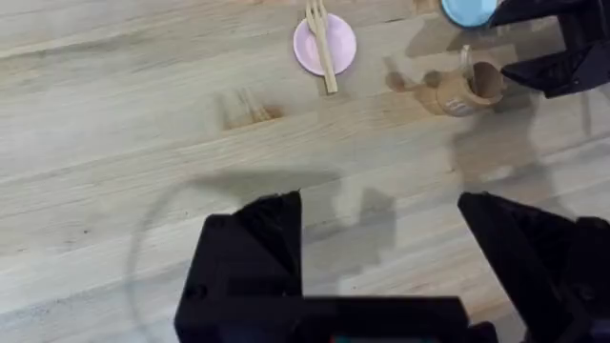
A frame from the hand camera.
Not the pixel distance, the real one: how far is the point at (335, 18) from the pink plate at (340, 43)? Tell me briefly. My estimate is 30 millimeters.
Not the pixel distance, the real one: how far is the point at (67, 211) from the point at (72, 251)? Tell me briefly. My estimate is 44 millimeters.
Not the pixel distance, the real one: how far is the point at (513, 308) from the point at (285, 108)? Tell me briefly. My estimate is 393 millimeters.
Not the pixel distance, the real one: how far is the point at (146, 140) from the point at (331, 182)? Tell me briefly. My estimate is 224 millimeters.
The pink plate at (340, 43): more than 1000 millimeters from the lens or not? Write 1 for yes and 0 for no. 0
